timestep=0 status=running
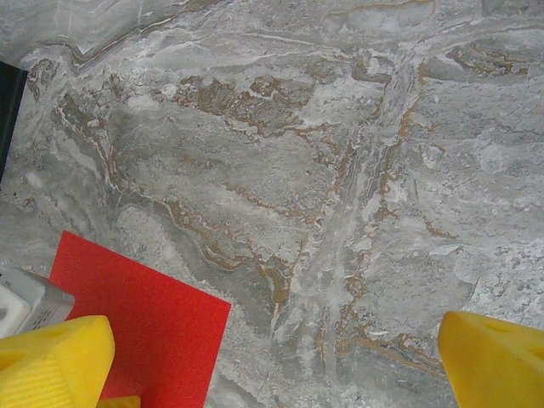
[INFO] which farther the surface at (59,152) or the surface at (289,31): the surface at (59,152)
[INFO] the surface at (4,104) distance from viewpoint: 0.364 meters
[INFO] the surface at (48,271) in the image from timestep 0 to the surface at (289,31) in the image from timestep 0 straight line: 0.304 meters
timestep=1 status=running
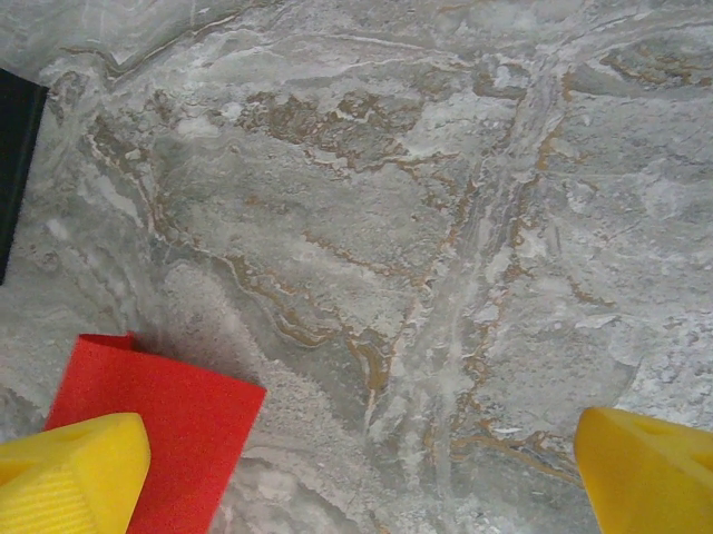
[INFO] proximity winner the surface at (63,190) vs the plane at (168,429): the plane at (168,429)
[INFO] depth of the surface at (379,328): 0.216 meters
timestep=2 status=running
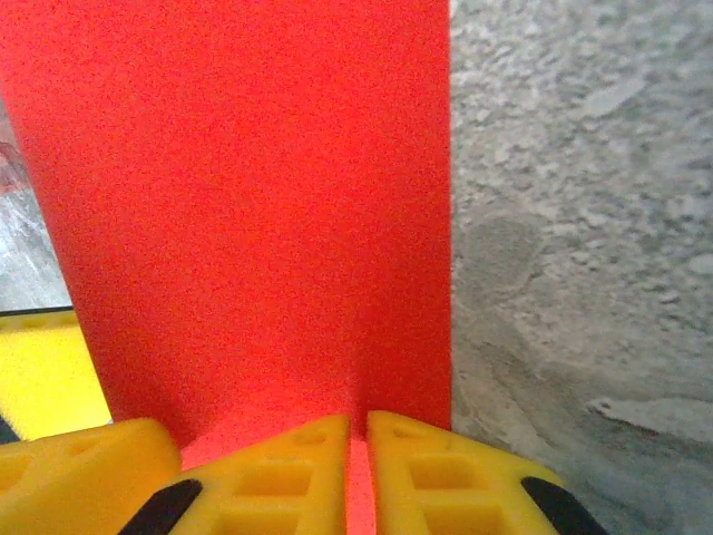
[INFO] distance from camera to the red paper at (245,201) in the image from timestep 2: 0.077 meters
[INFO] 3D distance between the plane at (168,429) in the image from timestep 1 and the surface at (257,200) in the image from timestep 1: 0.139 meters
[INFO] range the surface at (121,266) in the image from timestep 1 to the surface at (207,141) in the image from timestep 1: 0.109 meters
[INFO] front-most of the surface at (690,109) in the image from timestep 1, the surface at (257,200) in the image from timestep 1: the surface at (690,109) in the image from timestep 1
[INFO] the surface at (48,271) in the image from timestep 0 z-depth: 0.313 meters
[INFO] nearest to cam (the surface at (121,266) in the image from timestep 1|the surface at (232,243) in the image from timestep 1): the surface at (232,243) in the image from timestep 1
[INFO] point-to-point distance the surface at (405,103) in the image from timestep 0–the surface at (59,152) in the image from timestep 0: 0.325 meters
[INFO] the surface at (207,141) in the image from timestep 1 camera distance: 0.285 meters
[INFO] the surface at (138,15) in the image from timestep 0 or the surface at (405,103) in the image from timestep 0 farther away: the surface at (138,15) in the image from timestep 0
